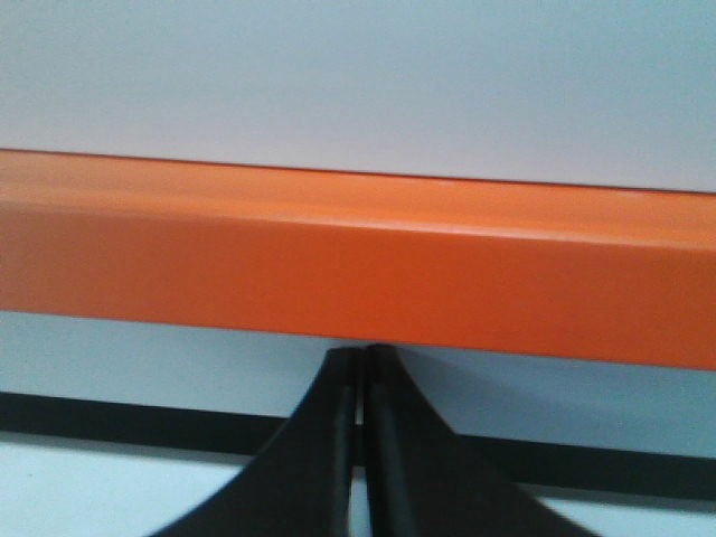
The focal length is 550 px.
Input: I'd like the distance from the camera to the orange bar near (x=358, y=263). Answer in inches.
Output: Approximately 3.5 in.
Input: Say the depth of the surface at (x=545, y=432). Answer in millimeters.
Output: Around 127 mm.
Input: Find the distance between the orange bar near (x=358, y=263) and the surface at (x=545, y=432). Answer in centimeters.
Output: It comes to 6.9 cm.
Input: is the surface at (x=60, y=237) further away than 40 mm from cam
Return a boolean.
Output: true
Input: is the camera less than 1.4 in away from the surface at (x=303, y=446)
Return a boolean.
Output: false
